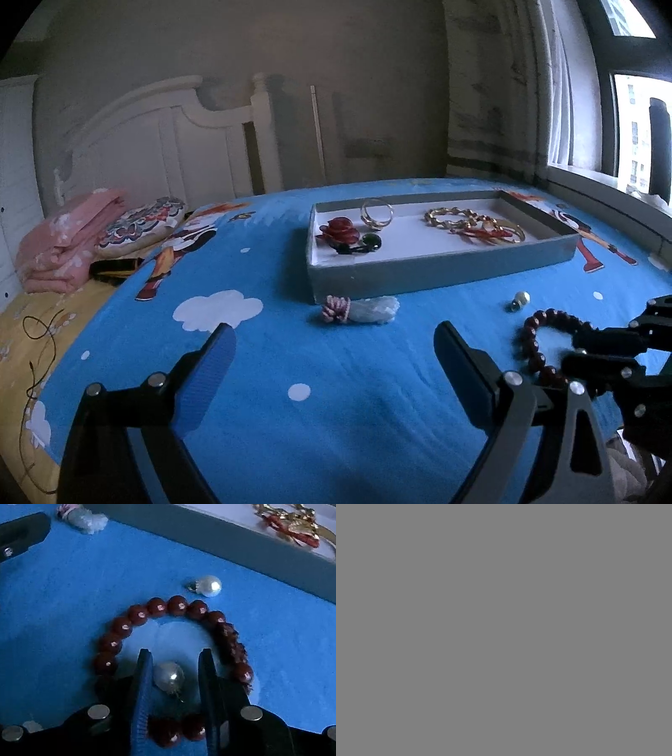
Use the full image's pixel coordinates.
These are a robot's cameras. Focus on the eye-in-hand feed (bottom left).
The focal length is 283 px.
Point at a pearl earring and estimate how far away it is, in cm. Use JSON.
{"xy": [169, 676], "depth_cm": 12.2}
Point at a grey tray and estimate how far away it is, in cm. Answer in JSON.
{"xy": [220, 545], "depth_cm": 20.3}
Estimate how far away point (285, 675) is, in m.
0.138
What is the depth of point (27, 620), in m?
0.145
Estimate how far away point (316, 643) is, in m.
0.156
